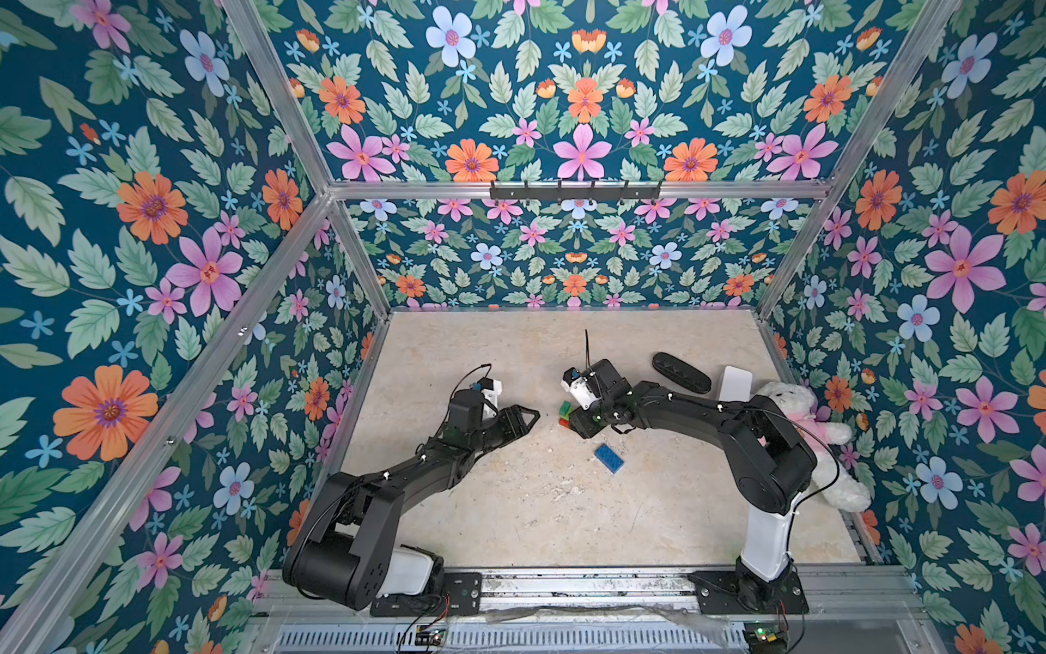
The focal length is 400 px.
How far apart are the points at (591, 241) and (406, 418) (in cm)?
66.4
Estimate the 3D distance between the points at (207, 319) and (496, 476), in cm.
60.7
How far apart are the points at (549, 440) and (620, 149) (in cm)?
68.3
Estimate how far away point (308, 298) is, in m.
0.920
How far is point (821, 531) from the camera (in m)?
0.829
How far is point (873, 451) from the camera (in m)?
0.858
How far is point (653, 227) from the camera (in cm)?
105.2
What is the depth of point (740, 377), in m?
1.011
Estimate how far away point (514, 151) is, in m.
0.889
